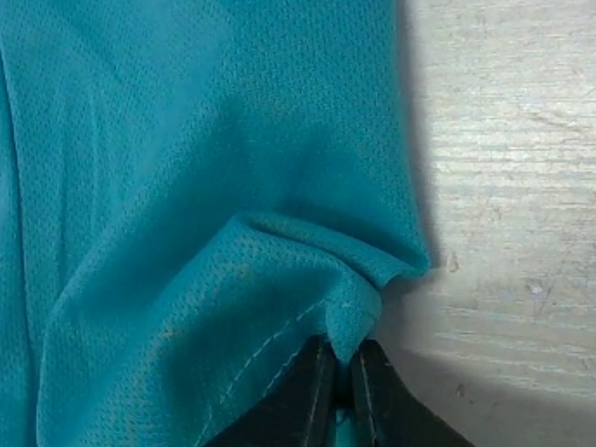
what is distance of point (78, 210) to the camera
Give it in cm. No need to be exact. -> I'd estimate 18 centimetres.
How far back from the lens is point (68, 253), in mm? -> The depth is 181 millimetres.
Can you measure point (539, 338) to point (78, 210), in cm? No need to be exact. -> Close to 12 centimetres.
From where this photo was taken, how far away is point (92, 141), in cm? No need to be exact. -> It's roughly 18 centimetres from the lens.
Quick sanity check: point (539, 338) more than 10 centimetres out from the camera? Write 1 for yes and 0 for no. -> 1
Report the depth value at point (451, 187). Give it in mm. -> I'd estimate 140 millimetres.
